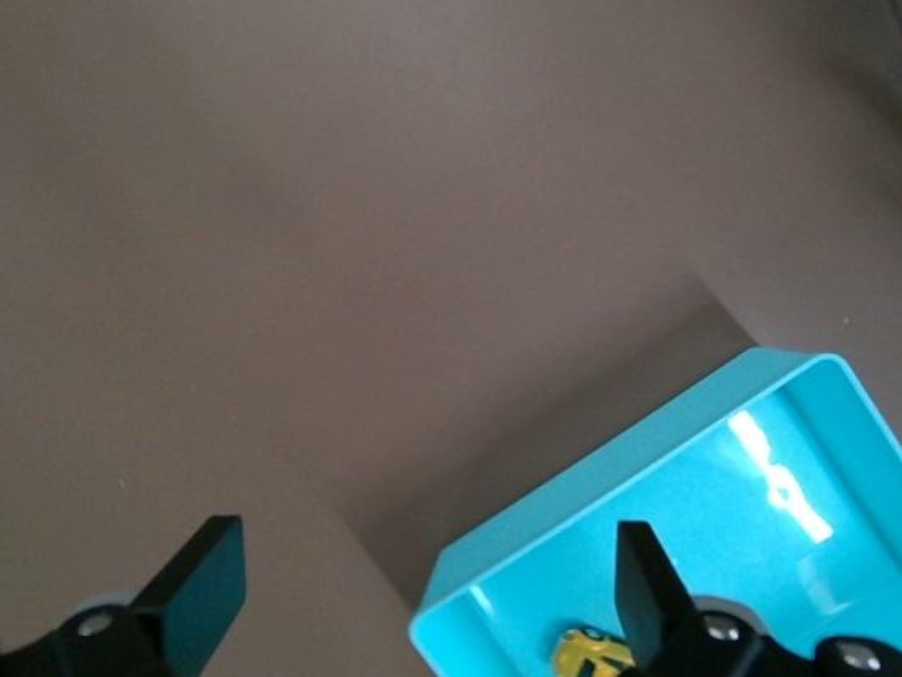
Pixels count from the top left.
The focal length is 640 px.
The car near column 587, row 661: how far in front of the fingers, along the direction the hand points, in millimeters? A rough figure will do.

281 mm

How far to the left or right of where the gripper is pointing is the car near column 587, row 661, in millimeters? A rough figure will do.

right by 96 mm

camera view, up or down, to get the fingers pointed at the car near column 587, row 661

down

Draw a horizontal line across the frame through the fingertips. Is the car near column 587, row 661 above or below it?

below

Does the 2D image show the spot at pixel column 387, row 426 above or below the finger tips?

above

